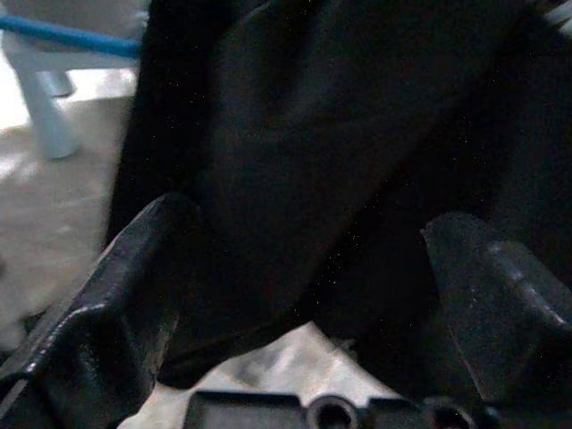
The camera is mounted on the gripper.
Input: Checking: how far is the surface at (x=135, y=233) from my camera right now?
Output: Estimated at 7.3 centimetres.
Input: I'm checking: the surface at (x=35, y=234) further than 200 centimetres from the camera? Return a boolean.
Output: False
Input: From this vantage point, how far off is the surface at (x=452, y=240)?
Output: That's 8.9 centimetres.
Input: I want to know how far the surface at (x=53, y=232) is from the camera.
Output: 83.5 centimetres or so.
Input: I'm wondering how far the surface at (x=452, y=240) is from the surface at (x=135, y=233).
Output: Around 7.3 centimetres.
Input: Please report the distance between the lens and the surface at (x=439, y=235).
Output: About 9.7 centimetres from the camera.
